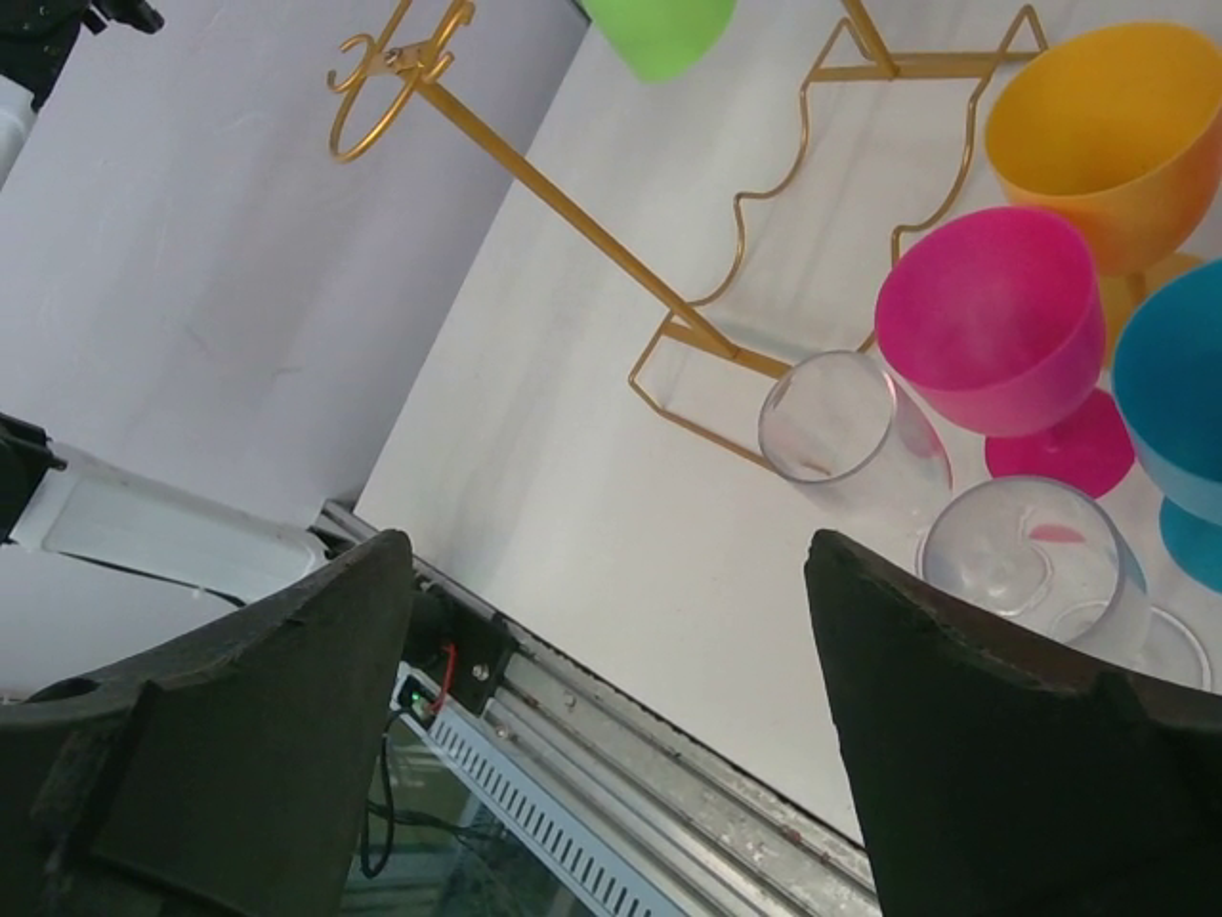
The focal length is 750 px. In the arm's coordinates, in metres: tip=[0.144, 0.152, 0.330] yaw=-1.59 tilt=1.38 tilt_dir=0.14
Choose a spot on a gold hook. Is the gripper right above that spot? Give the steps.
Gold hook: at (417, 62)
Spot straight below the gripper: (1006, 699)
Error right in the picture ≈ -0.109 m
Error up in the picture ≈ 0.235 m
Picture right, in the arm's axes = (cos(yaw), sin(yaw)) = (cos(-1.59), sin(-1.59)) = (-0.019, -1.000)
Picture up, in the arm's axes = (-sin(yaw), cos(yaw)) = (1.000, -0.019)
Move = error right × picture right + error up × picture up = -0.109 × (-0.019, -1.000) + 0.235 × (1.000, -0.019) = (0.237, 0.105) m
New position = tip + move = (0.144, 0.152) + (0.237, 0.105) = (0.381, 0.257) m
Length of the move = √(0.237² + 0.105²) = 0.259 m
Lined up (within 0.02 m)? 0.259 ≥ 0.02, so no
